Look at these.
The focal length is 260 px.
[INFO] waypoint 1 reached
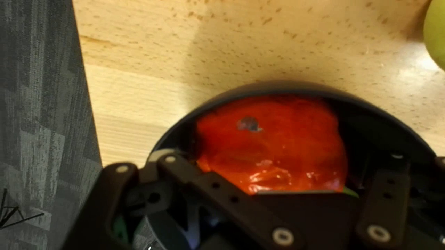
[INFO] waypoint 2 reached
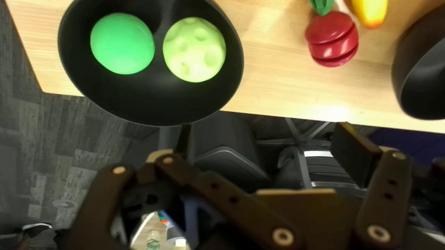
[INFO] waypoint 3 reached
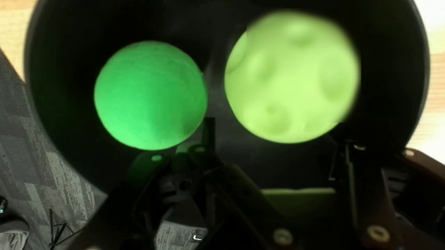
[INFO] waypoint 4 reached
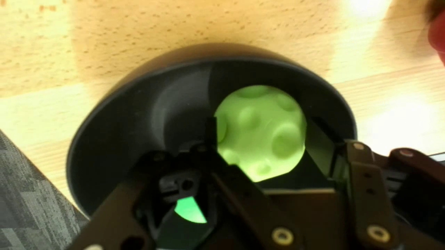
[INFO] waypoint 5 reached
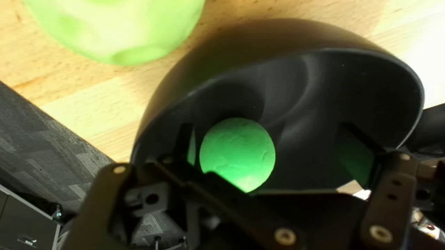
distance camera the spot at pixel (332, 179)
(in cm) 20.2
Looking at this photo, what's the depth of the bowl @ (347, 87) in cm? 17.1
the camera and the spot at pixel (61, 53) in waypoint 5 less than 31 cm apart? Yep
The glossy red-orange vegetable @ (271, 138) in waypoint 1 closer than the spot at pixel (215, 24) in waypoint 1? Yep
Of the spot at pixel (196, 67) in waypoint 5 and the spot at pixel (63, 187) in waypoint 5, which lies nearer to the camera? spot at pixel (196, 67) in waypoint 5
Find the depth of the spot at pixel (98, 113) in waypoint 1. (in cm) 20.6
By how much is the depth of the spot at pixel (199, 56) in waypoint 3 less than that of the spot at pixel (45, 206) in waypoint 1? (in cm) 174.4
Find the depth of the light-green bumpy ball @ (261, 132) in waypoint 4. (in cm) 15.1
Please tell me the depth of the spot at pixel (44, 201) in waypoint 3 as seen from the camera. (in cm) 189.2
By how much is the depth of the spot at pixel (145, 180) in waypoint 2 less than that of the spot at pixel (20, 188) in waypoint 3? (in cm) 170.4
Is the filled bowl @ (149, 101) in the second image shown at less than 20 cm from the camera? Nope
